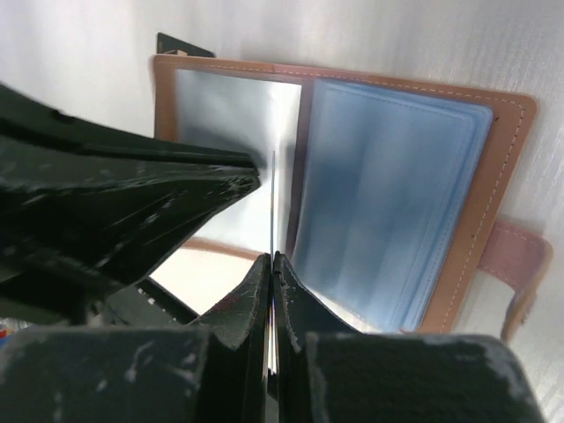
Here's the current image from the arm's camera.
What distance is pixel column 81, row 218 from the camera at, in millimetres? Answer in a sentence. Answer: The range from the camera to pixel column 81, row 218 is 131 millimeters.
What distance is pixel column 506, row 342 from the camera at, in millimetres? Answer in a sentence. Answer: The range from the camera to pixel column 506, row 342 is 133 millimeters.
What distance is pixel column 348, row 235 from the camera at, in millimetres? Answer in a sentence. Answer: The range from the camera to pixel column 348, row 235 is 156 millimeters.
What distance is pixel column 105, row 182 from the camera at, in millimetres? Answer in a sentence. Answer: The range from the camera to pixel column 105, row 182 is 119 millimeters.
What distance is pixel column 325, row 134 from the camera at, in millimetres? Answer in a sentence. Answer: The range from the camera to pixel column 325, row 134 is 148 millimeters.
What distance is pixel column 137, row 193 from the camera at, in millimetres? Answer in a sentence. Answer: The range from the camera to pixel column 137, row 193 is 134 millimeters.
